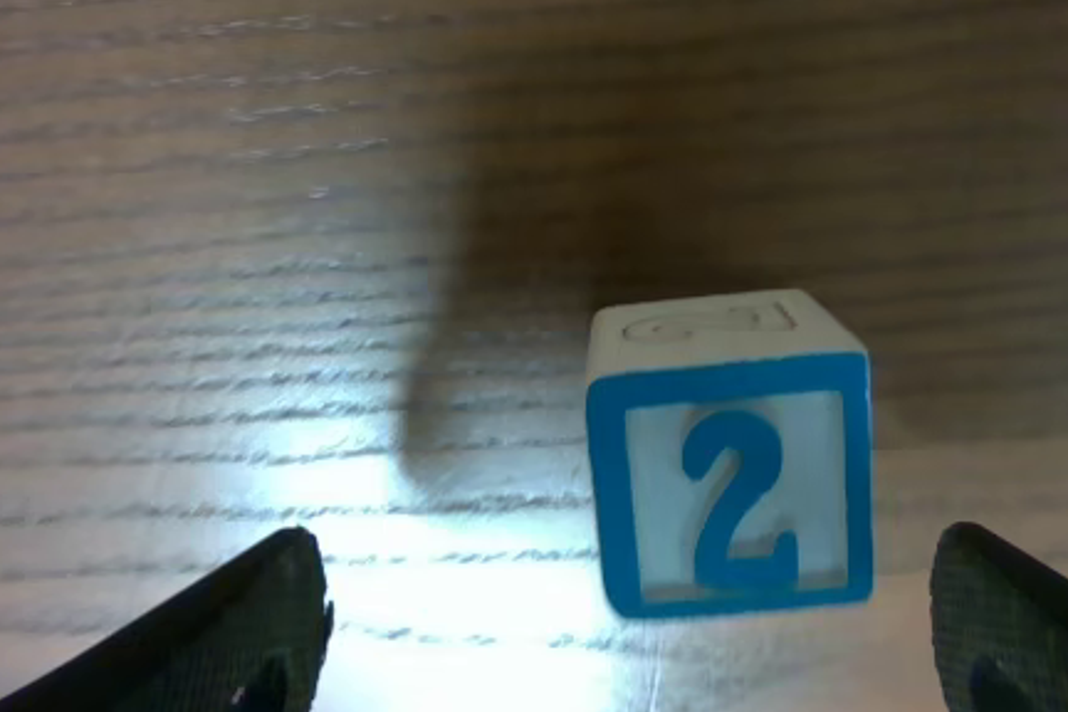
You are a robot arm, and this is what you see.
will need to grip the cube, how wide is it
Answer in m.
Answer:
0.029
